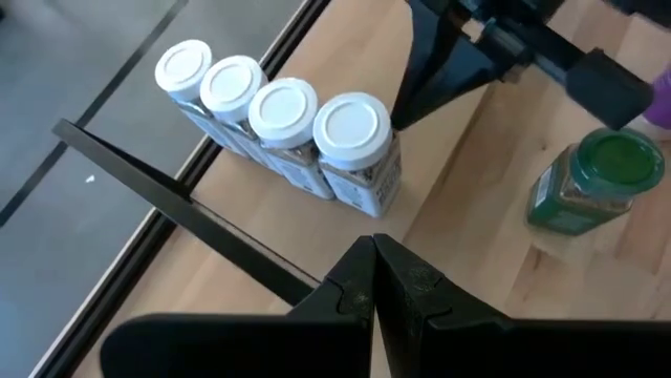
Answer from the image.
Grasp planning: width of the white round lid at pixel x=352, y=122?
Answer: 0.043 meters
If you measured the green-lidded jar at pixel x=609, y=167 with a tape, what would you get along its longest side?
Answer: 0.095 meters
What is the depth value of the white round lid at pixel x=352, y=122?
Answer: 0.191 meters
